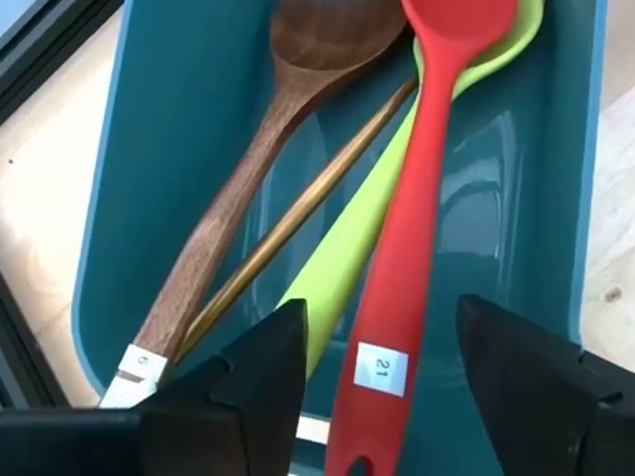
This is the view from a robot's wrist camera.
Teleop here — fingers closer to the teal bin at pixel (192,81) or the green spoon at pixel (323,285)?
[A] the green spoon
[B] the teal bin
[A]
What about the wooden spoon at pixel (338,22), within 20 cm of the jaw tips?
[A] Yes
[B] No
[A]
What left-right and up-down translation of the end effector aligns it with the red spoon at pixel (460,12), leaving depth alone?
[A] left: 3.1 cm and down: 7.5 cm
[B] right: 3.1 cm and up: 7.5 cm
[C] left: 3.1 cm and up: 7.5 cm
[D] right: 3.1 cm and down: 7.5 cm
[B]
